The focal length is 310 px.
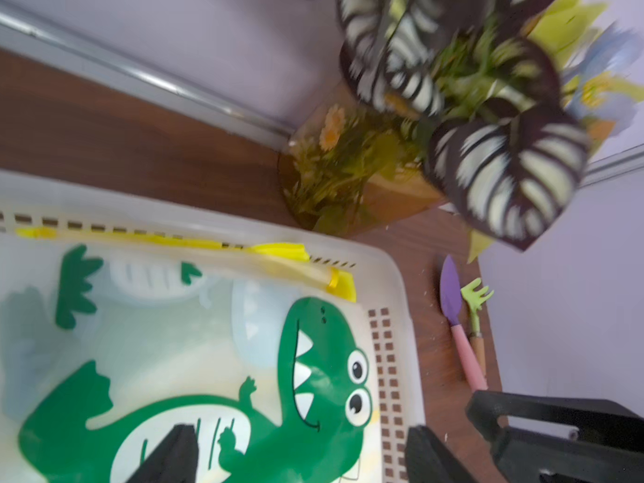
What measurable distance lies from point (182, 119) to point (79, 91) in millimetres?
88

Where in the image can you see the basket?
(98, 194)

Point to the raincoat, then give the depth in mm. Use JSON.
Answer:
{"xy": [156, 339], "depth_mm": 147}

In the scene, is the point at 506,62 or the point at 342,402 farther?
the point at 342,402

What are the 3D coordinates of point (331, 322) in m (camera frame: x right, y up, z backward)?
(0.007, -0.059, -0.240)

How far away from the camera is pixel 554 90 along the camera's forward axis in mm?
162

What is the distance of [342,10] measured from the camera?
18.2cm

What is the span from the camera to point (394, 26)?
0.541 feet

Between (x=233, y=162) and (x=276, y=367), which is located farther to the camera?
(x=233, y=162)

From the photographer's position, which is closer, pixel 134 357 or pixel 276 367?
pixel 134 357

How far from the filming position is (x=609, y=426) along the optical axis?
0.532ft

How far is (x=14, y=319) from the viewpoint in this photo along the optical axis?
11.8 cm

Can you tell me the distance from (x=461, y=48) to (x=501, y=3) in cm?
3.0

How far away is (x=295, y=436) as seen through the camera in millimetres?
194

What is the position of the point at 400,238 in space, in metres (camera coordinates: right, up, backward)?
(0.124, 0.003, -0.512)

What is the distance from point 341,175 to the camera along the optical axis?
0.343 metres

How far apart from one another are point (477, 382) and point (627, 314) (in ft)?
0.936

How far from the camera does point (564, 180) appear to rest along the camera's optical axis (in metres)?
0.159

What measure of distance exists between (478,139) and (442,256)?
0.443m
